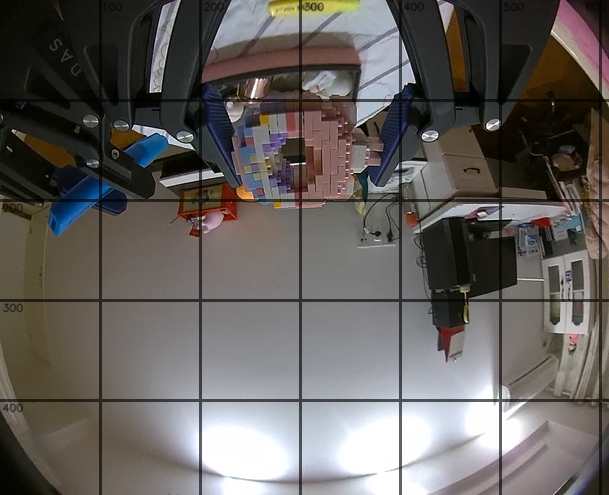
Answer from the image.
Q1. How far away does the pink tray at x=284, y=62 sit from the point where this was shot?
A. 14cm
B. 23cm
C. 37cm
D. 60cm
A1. B. 23cm

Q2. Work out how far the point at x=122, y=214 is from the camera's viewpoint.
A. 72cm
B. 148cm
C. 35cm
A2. B. 148cm

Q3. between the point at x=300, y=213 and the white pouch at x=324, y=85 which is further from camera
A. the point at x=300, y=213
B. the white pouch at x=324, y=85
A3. A. the point at x=300, y=213

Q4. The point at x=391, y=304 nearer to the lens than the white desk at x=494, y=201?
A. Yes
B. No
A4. B. No

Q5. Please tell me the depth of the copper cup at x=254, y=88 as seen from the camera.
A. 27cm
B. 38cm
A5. A. 27cm

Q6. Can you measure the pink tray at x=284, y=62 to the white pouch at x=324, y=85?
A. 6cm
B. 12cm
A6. A. 6cm

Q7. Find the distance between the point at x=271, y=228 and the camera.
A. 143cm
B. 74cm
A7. A. 143cm

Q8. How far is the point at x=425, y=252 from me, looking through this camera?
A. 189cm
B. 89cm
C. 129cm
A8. C. 129cm

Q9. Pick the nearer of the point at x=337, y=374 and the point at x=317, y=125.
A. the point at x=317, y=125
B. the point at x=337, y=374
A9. A. the point at x=317, y=125

